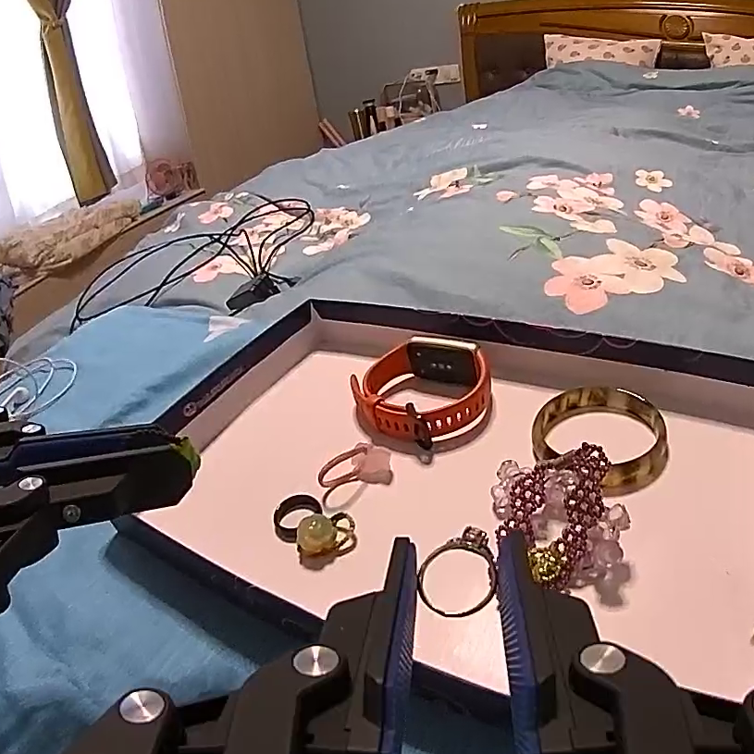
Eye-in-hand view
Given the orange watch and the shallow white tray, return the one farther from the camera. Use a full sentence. Comparing how far the orange watch and the shallow white tray are from the camera, the farther is the orange watch.
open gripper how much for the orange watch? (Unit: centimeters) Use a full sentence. To grasp the orange watch, the gripper must open about 6.8 centimeters.
